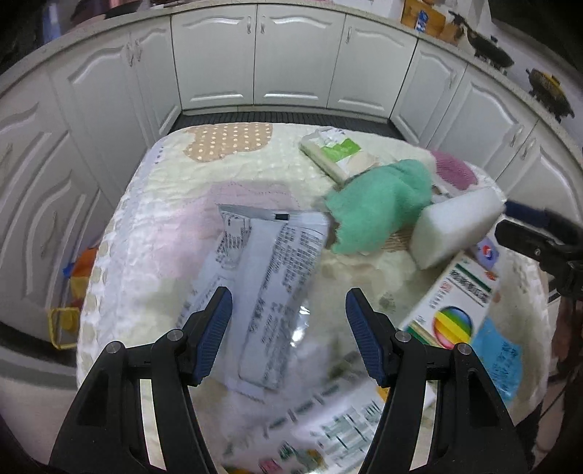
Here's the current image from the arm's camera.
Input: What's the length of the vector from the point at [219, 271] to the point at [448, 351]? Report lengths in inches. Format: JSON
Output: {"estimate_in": 5}
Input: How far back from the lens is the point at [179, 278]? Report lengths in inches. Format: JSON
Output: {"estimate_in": 6}
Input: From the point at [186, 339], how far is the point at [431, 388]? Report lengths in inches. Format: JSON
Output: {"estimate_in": 5}
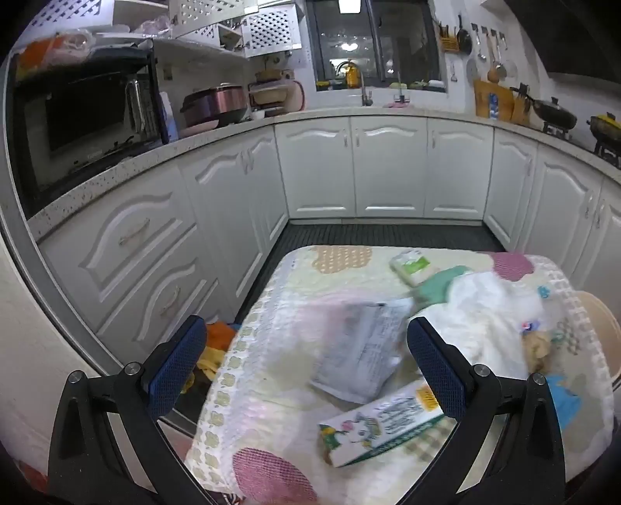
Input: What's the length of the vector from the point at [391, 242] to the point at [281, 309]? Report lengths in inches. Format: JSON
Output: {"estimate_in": 46}
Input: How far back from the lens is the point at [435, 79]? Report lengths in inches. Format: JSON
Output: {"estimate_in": 55}
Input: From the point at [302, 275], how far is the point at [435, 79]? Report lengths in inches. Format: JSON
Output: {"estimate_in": 83}
